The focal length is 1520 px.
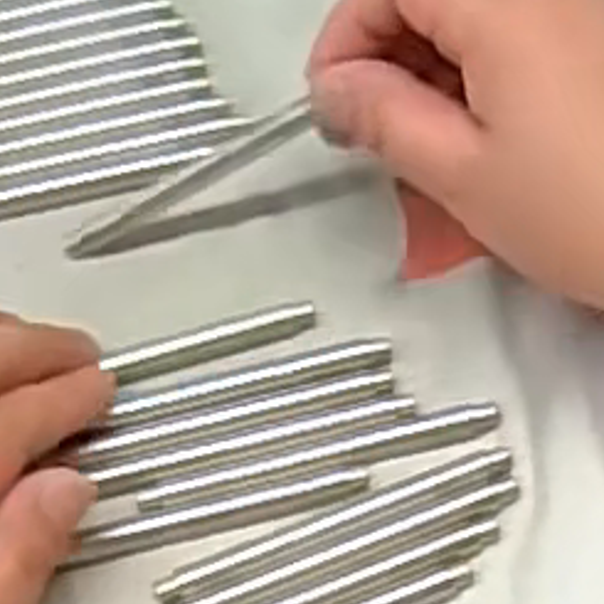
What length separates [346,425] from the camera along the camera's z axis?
0.393 m

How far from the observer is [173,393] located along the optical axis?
1.305 ft

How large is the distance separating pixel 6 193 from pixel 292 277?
0.287ft

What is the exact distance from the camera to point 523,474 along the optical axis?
15.02 inches

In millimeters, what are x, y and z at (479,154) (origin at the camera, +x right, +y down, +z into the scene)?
(41, -34, 356)

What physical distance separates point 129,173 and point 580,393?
14.4 cm

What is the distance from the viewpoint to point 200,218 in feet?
1.404

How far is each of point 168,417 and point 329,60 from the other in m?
0.100

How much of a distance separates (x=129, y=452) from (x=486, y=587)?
0.317ft

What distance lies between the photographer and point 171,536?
37.6cm

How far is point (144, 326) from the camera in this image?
0.413 meters

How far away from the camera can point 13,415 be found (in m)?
0.355

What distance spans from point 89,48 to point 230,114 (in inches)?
2.01

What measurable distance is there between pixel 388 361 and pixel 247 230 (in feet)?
0.194

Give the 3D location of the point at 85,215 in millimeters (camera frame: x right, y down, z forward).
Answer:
(-61, -24, 435)

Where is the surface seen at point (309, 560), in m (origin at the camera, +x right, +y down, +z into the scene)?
(0.002, 0.064, 0.375)

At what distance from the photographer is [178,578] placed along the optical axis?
0.371 m

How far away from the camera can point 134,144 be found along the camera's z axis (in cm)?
44.7
